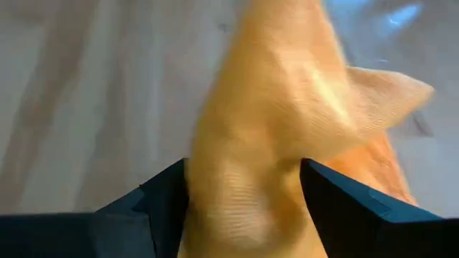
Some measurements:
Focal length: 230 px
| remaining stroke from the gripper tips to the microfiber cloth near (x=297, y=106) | 1.3 centimeters |
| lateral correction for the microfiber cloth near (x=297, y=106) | right |
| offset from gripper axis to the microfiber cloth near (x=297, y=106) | right 2.2 centimeters, up 2.7 centimeters |
